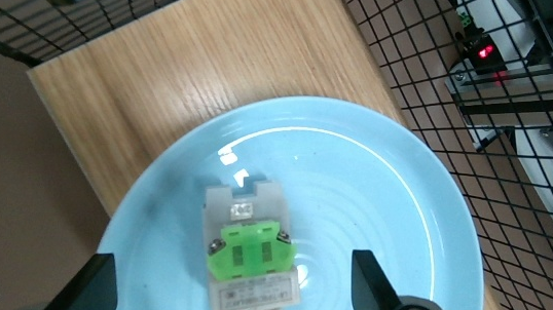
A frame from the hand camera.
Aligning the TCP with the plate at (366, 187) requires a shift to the right.
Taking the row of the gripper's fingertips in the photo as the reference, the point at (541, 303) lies below it.
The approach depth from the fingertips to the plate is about 1.6 in.
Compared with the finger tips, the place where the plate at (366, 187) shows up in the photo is higher.
